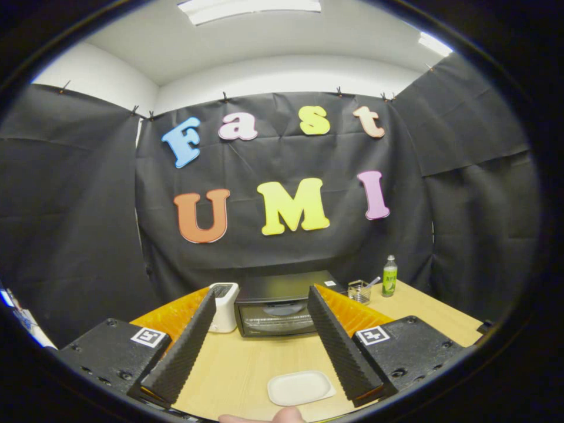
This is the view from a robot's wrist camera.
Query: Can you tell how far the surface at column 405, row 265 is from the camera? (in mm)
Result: 950 mm
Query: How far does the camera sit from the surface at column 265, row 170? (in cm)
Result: 100.0 cm
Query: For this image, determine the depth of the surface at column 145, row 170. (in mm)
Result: 856 mm
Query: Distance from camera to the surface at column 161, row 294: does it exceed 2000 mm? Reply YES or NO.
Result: NO
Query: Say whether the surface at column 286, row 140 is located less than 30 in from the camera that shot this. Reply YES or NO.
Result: NO
